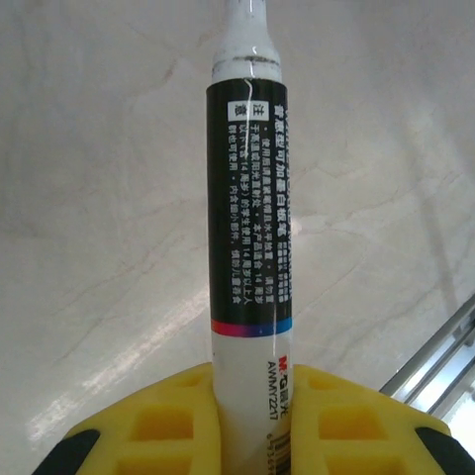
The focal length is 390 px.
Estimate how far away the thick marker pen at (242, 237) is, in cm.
6.6
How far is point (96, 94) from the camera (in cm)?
15.9
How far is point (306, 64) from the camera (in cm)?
20.1
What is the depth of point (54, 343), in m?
0.167
